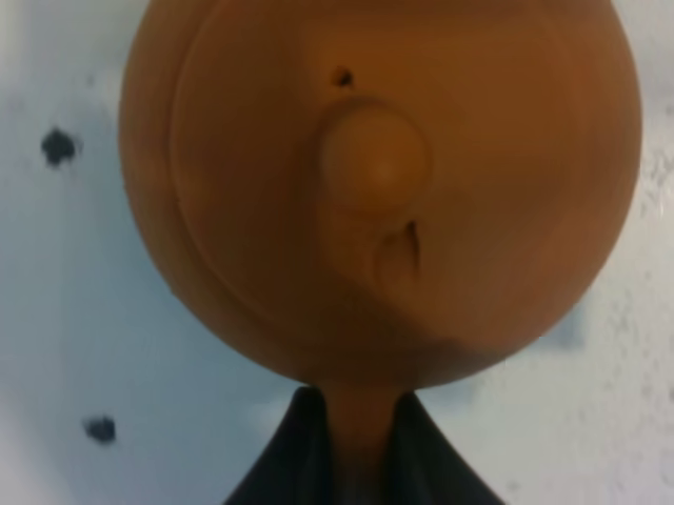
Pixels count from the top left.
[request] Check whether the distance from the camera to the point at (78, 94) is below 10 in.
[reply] Yes
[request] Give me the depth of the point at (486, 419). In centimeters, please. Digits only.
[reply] 17.0
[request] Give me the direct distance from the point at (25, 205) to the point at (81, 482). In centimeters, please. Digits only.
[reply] 8.0
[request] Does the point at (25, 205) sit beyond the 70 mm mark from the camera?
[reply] Yes
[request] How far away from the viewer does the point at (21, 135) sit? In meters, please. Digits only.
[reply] 0.163
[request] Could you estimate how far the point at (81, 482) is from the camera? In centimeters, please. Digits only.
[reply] 18.4
